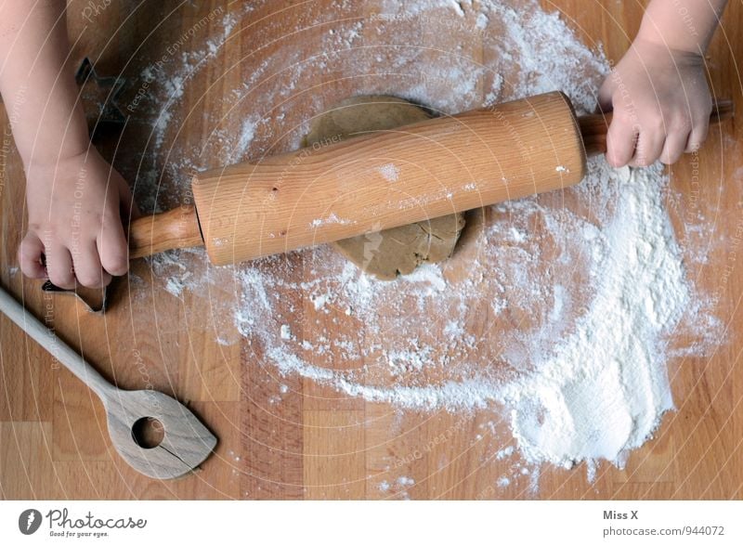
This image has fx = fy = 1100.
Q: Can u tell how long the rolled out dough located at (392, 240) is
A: 0.120 meters
